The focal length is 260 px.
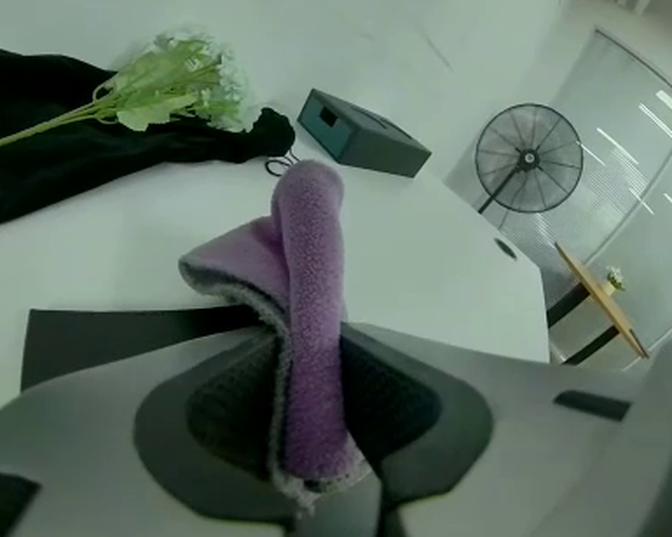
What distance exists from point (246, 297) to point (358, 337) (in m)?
0.05

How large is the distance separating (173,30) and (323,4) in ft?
0.92

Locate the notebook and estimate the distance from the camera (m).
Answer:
(103, 337), 0.088 m

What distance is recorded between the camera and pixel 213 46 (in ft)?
0.62

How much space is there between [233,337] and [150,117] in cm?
19.8

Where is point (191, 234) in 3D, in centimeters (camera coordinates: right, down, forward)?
(-9.6, -1.9, 15.8)

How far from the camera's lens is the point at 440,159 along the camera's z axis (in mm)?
1403

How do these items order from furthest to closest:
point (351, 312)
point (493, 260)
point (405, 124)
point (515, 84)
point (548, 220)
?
point (548, 220), point (515, 84), point (405, 124), point (493, 260), point (351, 312)

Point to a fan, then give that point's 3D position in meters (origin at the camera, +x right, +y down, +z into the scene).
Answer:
(526, 157), at (1.410, -0.715, 1.606)

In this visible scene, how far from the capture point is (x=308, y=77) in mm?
411

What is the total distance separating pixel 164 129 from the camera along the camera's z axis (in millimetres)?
177

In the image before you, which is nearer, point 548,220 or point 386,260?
point 386,260

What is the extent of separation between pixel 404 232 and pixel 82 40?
1.517 feet

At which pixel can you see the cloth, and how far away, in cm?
(308, 258), 10.6 cm

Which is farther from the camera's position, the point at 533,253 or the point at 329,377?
the point at 533,253

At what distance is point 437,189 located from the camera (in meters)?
0.59

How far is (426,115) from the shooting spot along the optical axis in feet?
2.86

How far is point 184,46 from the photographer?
17.3 cm

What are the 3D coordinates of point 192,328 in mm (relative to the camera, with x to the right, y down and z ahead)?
(-65, 30, 114)

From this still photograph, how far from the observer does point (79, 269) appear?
0.335 ft
